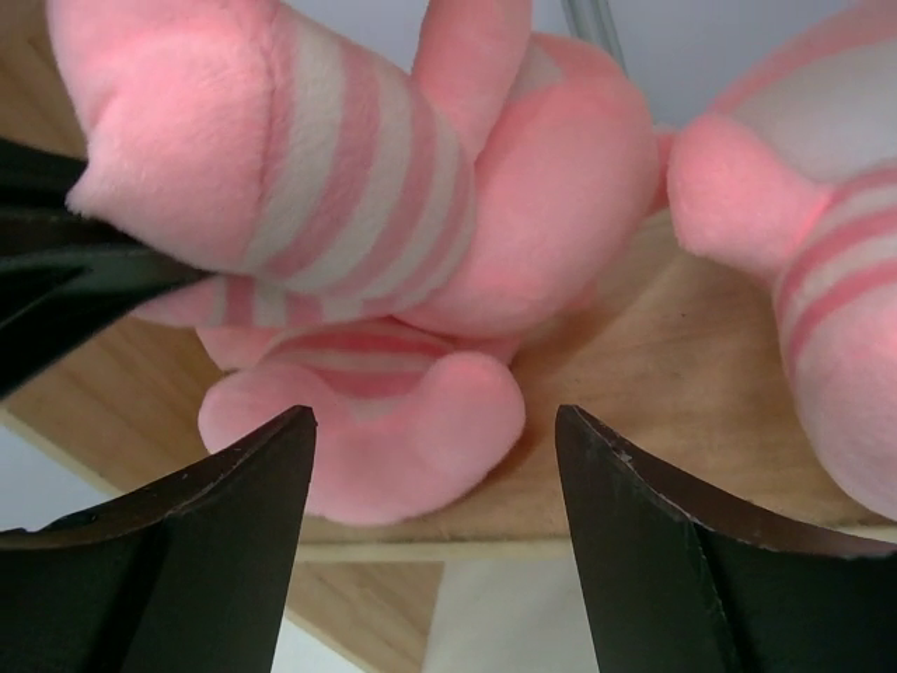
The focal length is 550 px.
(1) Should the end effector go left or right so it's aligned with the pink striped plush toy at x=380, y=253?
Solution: In this image, the pink striped plush toy at x=380, y=253 sits on the gripper's left.
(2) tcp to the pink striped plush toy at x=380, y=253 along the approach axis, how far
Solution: Along where the gripper points, the separation between its tips and the pink striped plush toy at x=380, y=253 is 1.3 centimetres.
